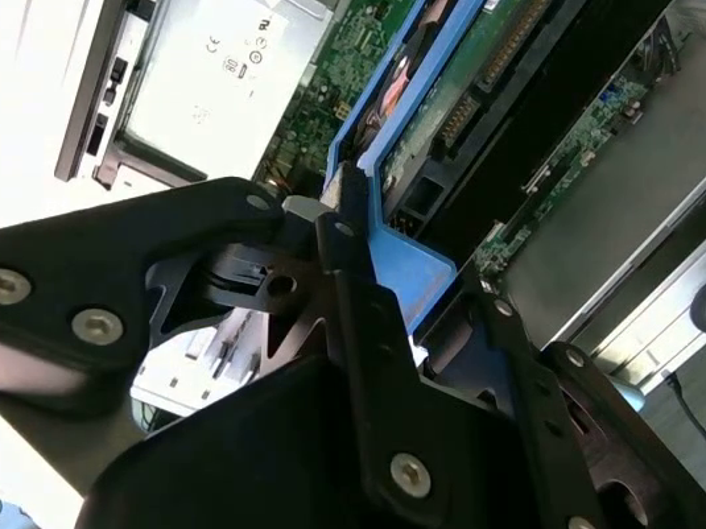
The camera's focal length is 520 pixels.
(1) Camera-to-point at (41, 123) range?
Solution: 457 mm.
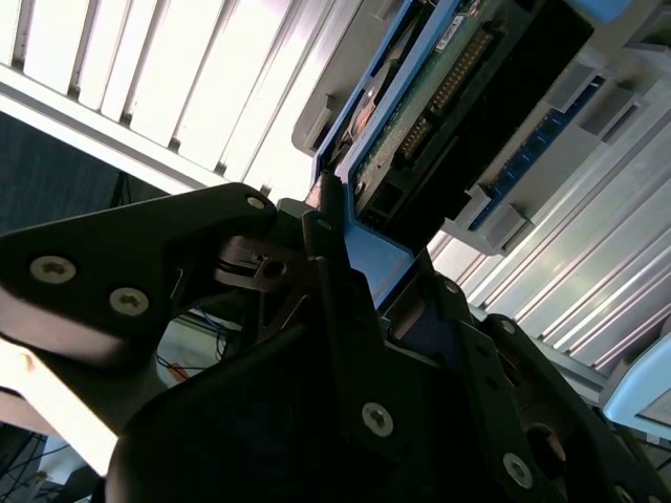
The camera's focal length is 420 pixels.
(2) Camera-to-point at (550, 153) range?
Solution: 319 mm.
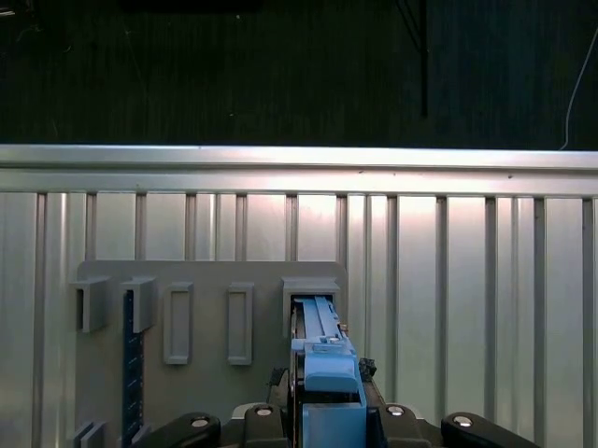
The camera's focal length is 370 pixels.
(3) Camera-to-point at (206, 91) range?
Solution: 1095 mm.
